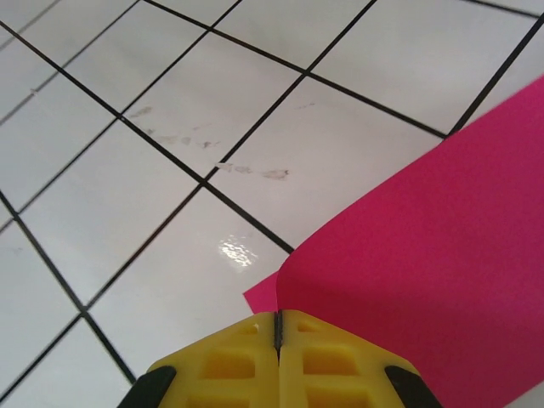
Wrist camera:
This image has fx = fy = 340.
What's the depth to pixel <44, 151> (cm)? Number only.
25.6
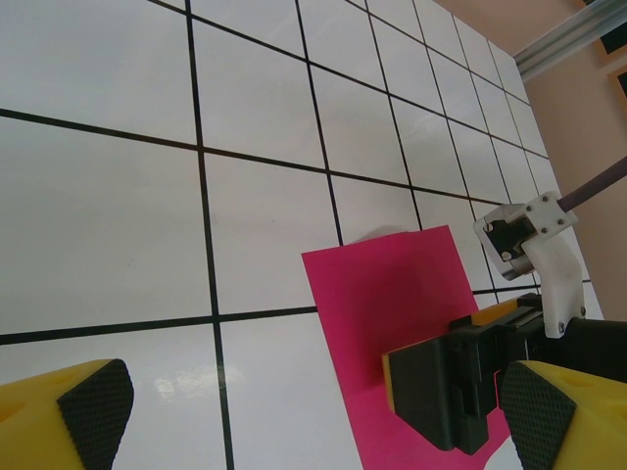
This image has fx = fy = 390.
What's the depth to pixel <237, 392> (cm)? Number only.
19.9
